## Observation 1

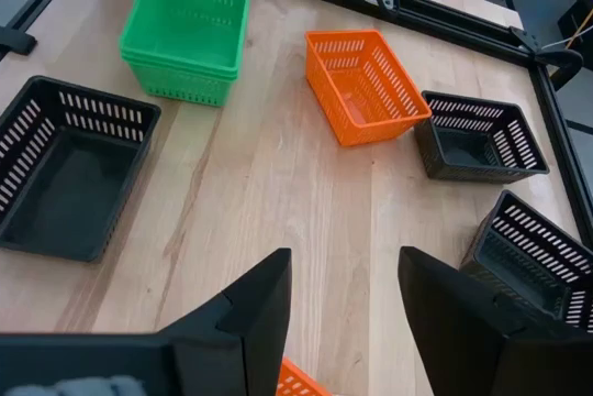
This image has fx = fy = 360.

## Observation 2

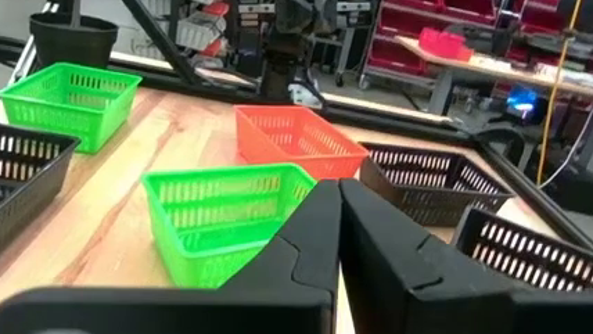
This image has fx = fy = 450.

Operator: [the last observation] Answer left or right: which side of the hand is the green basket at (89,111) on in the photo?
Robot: left
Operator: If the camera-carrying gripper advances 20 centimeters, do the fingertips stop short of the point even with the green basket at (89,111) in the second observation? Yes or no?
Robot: yes
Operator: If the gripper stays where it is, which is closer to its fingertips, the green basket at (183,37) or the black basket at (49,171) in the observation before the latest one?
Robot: black basket
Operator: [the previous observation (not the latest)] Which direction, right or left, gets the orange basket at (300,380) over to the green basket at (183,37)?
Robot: left
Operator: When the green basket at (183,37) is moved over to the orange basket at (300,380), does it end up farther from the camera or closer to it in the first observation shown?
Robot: closer
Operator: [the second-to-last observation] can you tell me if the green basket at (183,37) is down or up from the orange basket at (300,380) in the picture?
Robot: up
